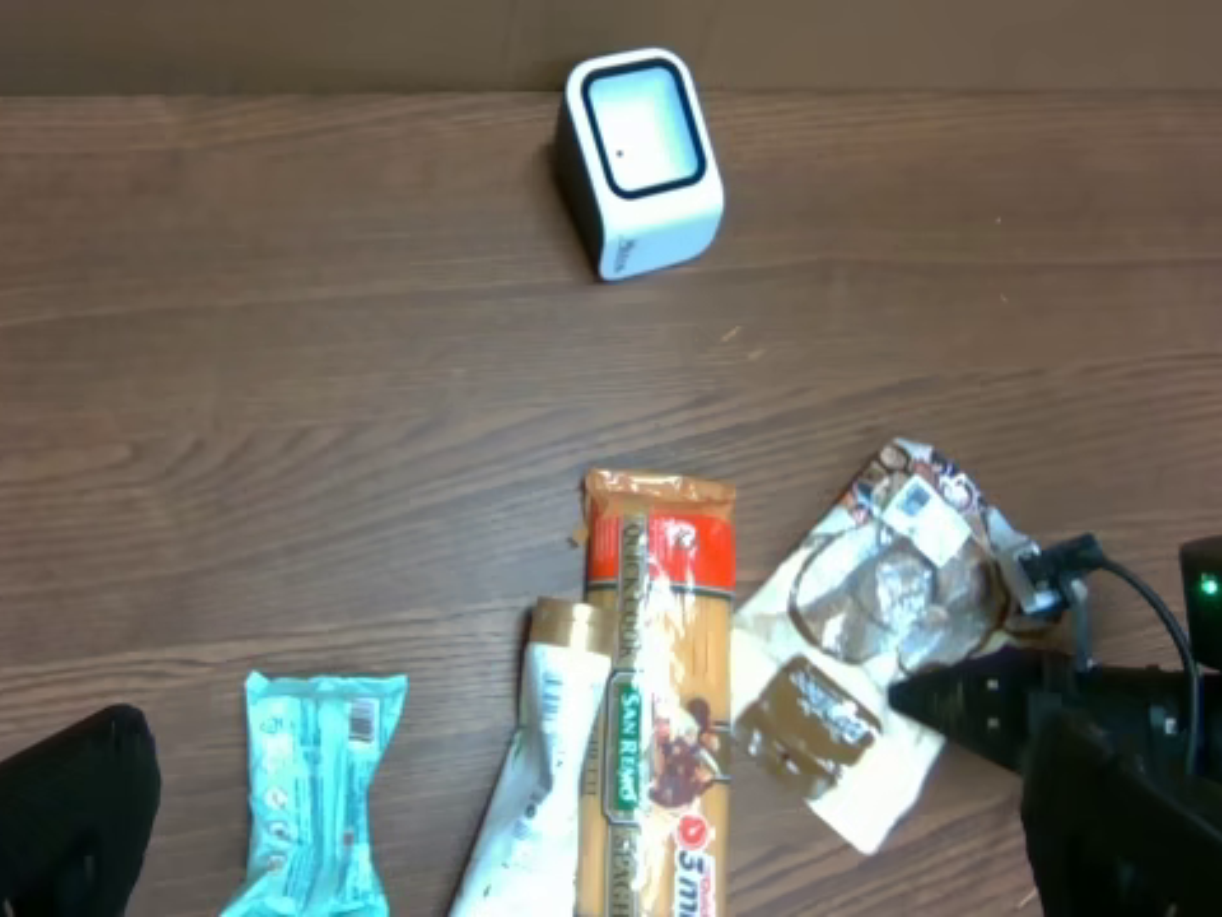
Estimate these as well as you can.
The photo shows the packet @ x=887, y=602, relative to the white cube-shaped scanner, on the right.
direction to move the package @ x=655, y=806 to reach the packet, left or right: right
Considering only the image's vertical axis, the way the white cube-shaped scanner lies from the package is up.
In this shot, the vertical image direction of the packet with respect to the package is up.
